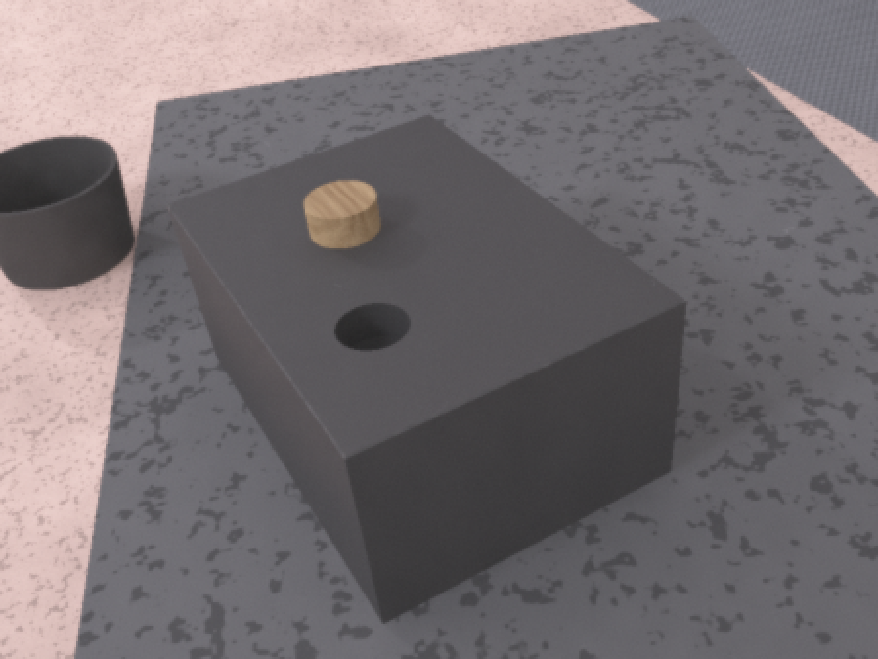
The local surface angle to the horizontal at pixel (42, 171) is 83 degrees.
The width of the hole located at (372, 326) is 21 millimetres.
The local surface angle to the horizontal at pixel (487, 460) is 90 degrees.
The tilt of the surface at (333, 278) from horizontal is 0 degrees.
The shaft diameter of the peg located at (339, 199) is 23 millimetres.
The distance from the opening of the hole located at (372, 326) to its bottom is 12 millimetres.
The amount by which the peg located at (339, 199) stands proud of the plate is 11 millimetres.
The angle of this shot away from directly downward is 52 degrees.
